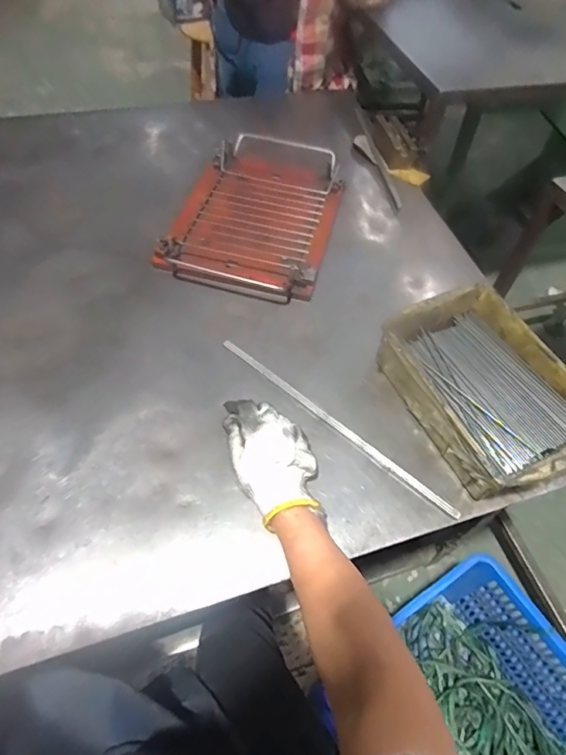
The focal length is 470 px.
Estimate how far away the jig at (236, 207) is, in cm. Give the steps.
Opposite edges: (158, 241), (316, 280)
Actual size ~ 27.2 cm
Size in the image = sqrt((316 - 158)**2 + (280 - 241)**2) = 163 px
Depth = focal length * actual size / size in the image = 470 * 27.2 / 163 = 78.4 cm
